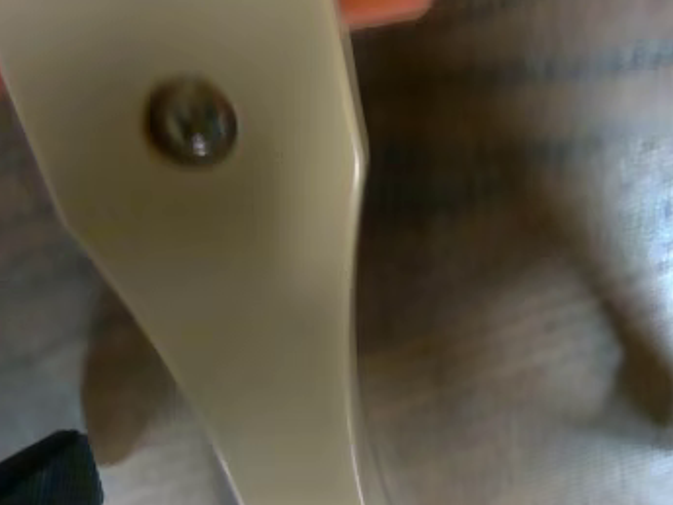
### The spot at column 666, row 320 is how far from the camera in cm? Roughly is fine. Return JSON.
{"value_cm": 9}

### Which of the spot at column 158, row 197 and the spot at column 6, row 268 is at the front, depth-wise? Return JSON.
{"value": "spot at column 158, row 197"}

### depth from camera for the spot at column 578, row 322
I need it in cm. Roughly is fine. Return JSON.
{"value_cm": 9}

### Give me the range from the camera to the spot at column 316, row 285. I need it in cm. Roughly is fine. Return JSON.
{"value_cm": 7}

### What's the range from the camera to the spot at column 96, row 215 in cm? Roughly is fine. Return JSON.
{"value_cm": 7}

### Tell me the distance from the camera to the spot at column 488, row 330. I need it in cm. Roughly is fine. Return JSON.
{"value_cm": 9}

